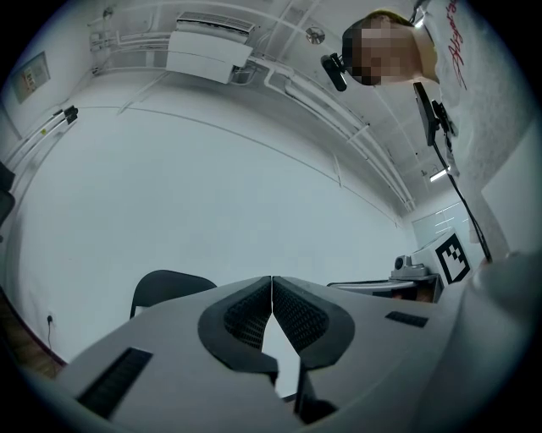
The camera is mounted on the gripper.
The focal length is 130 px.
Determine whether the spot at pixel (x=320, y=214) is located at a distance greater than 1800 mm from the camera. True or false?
false
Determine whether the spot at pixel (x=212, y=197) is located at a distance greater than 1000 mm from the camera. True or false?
false
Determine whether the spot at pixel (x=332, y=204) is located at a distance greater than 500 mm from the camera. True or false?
true
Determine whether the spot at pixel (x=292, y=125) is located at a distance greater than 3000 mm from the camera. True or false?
false
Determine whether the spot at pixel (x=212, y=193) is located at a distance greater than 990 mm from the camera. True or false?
false
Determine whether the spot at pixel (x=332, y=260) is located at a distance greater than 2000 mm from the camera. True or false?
false
